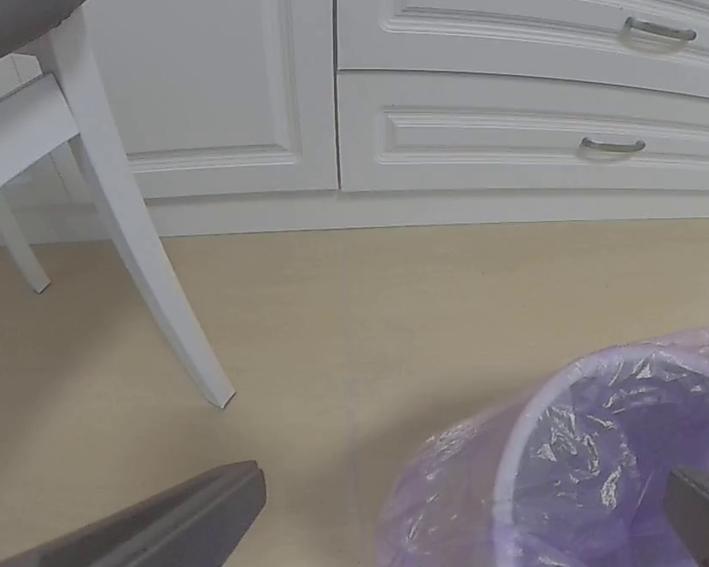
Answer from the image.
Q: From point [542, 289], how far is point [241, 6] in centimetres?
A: 53.2cm.
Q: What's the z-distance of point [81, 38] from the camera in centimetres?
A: 21.8cm.
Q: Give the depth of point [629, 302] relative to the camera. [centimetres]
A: 57.3cm.
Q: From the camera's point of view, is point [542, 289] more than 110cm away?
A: No.
